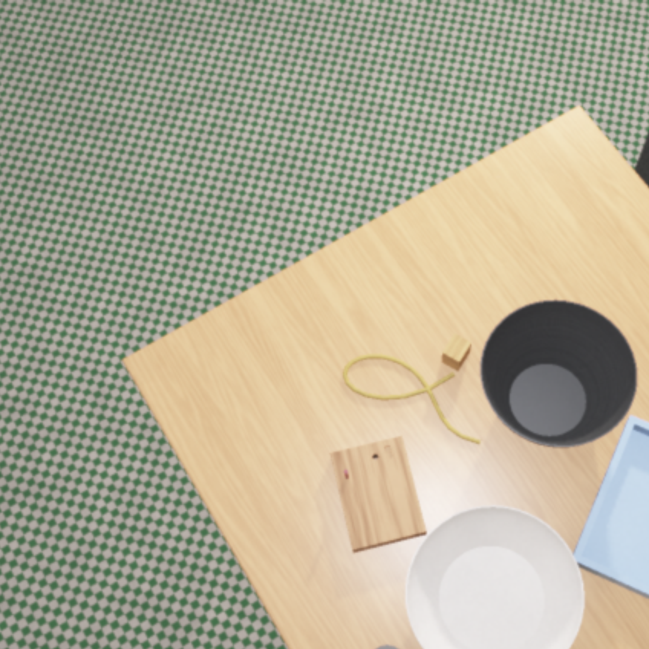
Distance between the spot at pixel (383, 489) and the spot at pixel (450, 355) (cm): 17
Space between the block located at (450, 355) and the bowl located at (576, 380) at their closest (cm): 4
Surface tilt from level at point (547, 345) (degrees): 63
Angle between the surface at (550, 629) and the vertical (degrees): 45
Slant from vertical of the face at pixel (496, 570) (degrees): 90
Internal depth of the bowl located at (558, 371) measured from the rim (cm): 9
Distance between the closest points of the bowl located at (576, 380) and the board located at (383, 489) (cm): 11
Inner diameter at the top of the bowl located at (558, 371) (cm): 16
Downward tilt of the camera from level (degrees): 66
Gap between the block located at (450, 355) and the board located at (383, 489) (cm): 10
